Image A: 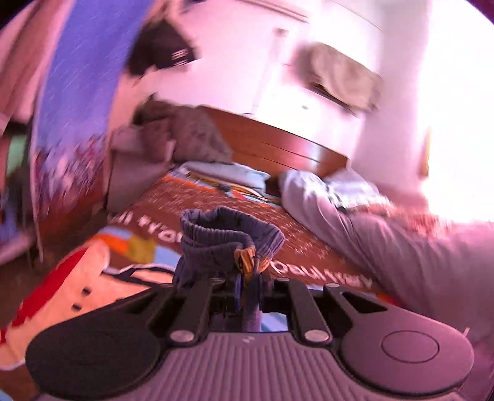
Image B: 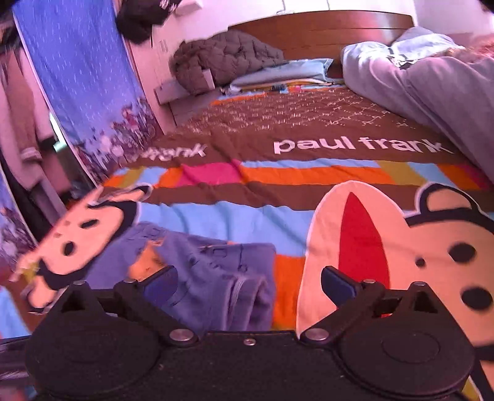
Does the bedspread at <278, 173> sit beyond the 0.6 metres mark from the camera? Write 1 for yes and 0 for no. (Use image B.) 0
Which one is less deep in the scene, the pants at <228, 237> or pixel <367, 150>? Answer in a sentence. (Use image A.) The nearer one is the pants at <228, 237>.
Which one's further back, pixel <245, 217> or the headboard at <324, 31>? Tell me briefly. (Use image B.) Farther: the headboard at <324, 31>
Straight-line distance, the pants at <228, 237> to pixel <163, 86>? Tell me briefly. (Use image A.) Somewhere around 2.02 metres.
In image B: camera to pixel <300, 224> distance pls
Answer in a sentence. It's about 0.28 metres away.
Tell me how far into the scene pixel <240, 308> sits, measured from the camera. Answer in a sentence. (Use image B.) I'd say 0.17 metres.
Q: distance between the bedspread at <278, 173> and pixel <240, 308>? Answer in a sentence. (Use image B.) I'd say 0.28 metres.
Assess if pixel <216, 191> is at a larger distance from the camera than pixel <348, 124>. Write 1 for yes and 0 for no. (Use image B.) 0
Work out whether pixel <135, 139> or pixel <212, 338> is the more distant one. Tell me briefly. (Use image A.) Pixel <135, 139>, I'd say.
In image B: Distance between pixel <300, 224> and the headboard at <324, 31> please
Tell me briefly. Around 1.67 metres, point to point.
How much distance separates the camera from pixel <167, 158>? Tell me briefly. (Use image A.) 1.28 metres, roughly.
